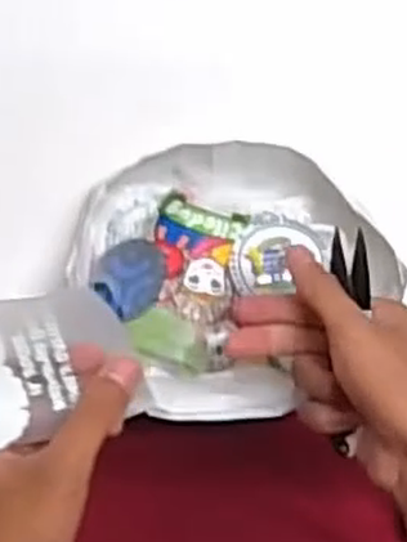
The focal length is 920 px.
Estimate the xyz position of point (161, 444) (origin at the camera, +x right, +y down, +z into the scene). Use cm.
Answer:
(-3.4, 13.9, 73.7)

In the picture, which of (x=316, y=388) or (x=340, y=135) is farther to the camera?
(x=340, y=135)

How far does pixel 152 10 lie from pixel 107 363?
0.969ft

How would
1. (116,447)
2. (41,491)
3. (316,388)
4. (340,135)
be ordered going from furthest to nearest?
1. (116,447)
2. (340,135)
3. (316,388)
4. (41,491)

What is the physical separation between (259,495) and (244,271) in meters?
0.253

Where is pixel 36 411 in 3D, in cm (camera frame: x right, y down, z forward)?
(-8.0, 6.8, 44.1)

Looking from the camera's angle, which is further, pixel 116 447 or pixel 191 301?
pixel 116 447

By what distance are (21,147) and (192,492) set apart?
1.020 ft

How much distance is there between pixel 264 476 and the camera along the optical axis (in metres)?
0.741

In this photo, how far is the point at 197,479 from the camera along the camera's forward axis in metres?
0.741

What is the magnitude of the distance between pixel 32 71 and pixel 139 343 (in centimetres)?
20.7

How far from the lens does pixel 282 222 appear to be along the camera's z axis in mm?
585

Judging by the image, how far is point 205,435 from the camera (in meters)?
0.742

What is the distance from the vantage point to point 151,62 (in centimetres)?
62.9

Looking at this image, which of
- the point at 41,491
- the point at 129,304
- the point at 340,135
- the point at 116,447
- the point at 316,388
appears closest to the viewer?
the point at 41,491

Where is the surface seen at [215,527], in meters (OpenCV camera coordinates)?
(0.009, 0.205, 0.741)

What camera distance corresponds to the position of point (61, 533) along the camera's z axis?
40.9cm

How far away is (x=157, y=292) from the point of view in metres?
0.564

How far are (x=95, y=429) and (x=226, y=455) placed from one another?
335 mm

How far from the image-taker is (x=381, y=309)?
50.0cm

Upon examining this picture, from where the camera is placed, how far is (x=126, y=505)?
0.730 meters

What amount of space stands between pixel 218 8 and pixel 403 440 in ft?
1.102

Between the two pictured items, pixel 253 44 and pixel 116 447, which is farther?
pixel 116 447
